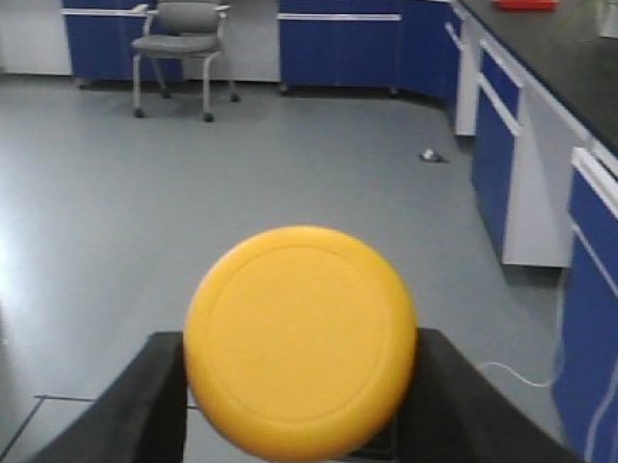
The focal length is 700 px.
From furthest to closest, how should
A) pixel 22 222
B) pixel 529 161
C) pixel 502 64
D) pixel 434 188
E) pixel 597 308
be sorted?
pixel 434 188 > pixel 22 222 > pixel 502 64 > pixel 529 161 > pixel 597 308

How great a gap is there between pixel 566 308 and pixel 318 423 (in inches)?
62.41

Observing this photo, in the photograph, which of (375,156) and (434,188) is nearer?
(434,188)

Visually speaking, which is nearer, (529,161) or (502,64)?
(529,161)

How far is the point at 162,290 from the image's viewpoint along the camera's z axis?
7.503 ft

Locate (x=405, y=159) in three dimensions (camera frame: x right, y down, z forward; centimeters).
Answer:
(48.5, -36.2, 353.4)

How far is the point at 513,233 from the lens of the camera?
2.302 m

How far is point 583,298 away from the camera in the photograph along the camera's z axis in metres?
1.455

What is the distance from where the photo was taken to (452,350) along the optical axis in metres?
0.110

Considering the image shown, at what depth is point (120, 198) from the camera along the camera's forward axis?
3.031 metres

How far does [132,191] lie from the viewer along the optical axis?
3101 millimetres

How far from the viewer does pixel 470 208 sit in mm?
2968

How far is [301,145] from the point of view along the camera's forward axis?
3736mm

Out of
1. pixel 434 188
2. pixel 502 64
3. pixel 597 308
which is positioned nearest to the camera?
pixel 597 308

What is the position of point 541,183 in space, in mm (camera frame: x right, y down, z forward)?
(727, -150, 2217)

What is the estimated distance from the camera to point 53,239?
2644 millimetres

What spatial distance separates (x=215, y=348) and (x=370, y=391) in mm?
25

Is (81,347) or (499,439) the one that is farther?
(81,347)

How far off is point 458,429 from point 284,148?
362.5 cm

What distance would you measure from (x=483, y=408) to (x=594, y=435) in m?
1.453

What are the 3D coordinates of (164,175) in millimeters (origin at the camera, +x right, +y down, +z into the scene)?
(-683, -265, 3291)

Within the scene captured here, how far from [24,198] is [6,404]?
1.474 metres

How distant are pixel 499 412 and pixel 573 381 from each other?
1.562 metres
